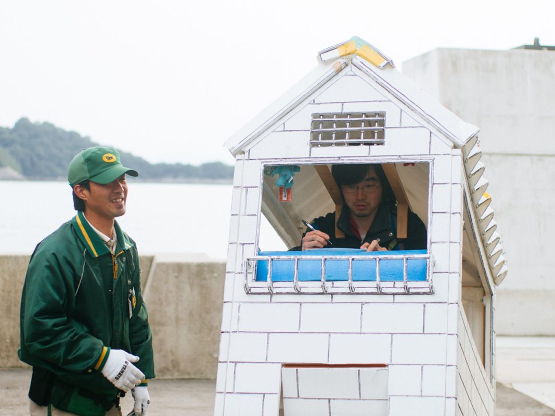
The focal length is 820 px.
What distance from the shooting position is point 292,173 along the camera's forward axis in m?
3.53

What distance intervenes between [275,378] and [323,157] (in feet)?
2.90

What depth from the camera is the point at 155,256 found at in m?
7.24

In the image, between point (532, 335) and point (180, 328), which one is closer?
point (180, 328)

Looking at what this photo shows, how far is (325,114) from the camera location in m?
3.31

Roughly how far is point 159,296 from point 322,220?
296 centimetres

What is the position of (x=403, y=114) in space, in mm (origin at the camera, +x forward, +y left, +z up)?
(3216, -494, 367)

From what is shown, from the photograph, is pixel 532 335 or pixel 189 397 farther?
pixel 532 335

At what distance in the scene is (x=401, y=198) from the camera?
4.12 metres

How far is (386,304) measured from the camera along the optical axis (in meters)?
3.08

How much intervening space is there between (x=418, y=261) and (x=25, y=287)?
1626mm

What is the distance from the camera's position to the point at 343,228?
4259mm

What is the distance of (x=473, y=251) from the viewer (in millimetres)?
4229

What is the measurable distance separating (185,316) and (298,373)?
401cm

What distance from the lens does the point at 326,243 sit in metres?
3.68

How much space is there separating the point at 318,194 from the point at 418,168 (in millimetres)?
852

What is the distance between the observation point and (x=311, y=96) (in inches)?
131

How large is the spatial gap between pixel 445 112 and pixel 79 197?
1591 millimetres

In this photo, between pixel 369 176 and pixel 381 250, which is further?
pixel 369 176

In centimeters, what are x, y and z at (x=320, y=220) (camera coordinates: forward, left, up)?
(441, -23, -7)

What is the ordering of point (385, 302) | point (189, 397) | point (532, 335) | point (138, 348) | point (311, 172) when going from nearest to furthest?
point (385, 302)
point (138, 348)
point (311, 172)
point (189, 397)
point (532, 335)

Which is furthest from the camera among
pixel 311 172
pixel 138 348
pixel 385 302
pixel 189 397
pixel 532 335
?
pixel 532 335

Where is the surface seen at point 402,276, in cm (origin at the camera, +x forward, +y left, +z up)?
(311, -47, -26)
